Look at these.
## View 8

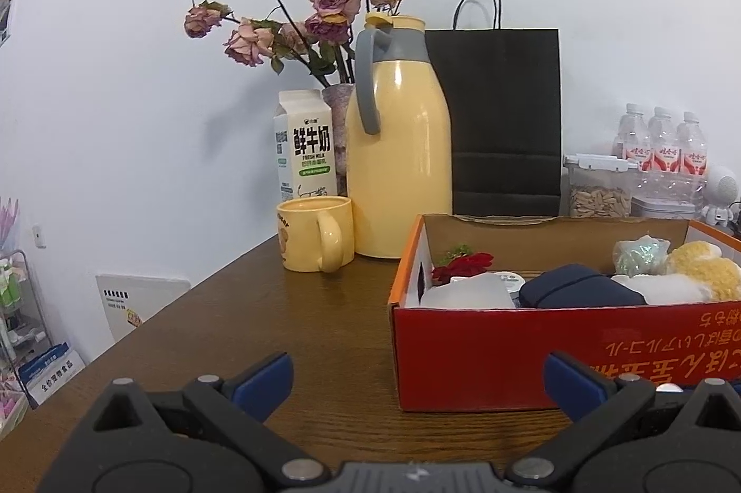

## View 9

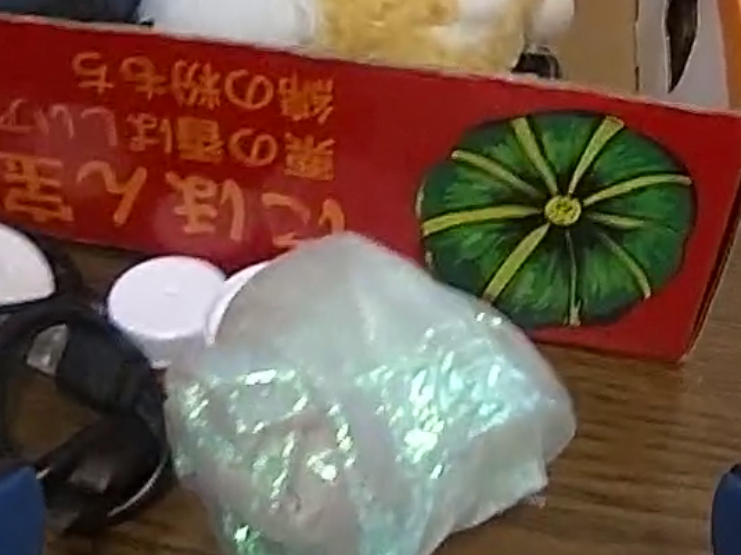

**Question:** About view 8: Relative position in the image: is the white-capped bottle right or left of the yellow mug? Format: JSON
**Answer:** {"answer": "right"}

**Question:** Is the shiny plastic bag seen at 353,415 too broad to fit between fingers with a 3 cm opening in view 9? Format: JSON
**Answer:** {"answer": true}

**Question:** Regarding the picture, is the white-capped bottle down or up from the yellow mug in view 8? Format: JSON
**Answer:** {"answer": "up"}

